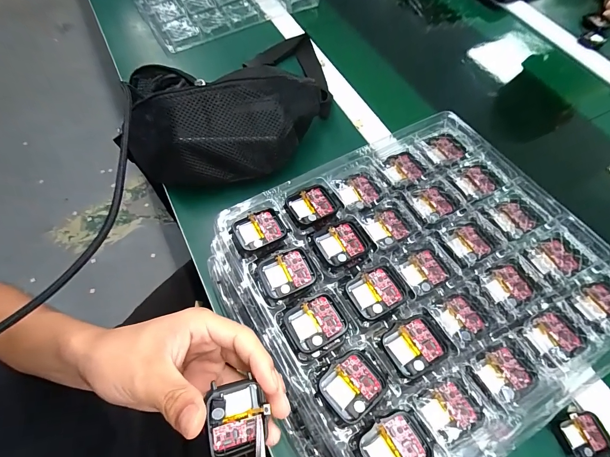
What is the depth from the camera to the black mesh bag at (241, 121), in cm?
41.0
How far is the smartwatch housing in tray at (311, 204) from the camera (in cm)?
29.6
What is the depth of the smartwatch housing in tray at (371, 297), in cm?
25.6
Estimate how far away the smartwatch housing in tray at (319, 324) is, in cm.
24.4
